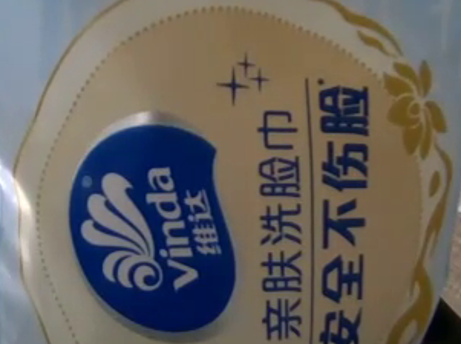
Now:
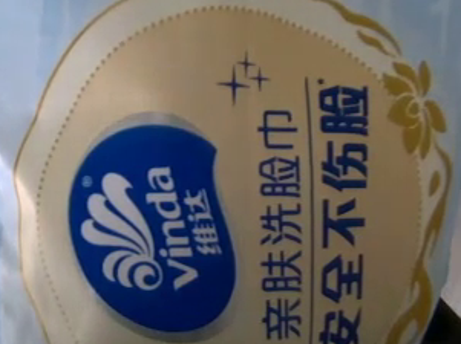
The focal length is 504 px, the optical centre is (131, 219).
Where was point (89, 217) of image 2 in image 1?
moved
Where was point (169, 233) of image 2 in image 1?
moved
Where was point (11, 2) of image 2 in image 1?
moved
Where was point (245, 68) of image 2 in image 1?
moved
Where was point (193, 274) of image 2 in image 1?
moved
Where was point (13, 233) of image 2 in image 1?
moved
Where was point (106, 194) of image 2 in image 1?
moved
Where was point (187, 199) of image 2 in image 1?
moved
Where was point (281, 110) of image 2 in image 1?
moved
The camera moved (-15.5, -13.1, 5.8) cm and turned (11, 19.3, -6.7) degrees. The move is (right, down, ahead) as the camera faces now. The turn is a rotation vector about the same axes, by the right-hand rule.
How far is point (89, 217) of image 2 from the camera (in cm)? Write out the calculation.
Match in image 1: it moved, so can't triangulate
Depth ≈ 6.8 cm
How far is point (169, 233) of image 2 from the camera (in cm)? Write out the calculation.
Match in image 1: it moved, so can't triangulate
Depth ≈ 6.7 cm
